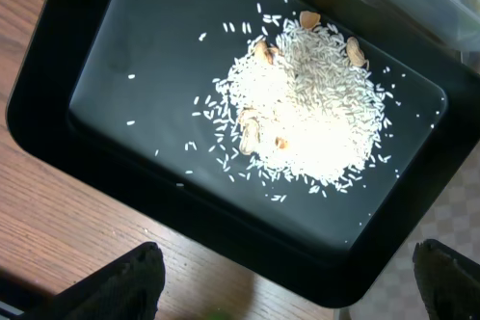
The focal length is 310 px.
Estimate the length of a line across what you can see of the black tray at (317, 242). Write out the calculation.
Physical span ≈ 27.1 cm
Edge pixels: (47, 0), (433, 199)
Span in pixels = √((433 - 47)² + (199 - 0)²) = 434 px
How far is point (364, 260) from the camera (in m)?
0.24
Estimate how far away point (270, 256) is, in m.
0.24
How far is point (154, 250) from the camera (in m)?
0.09
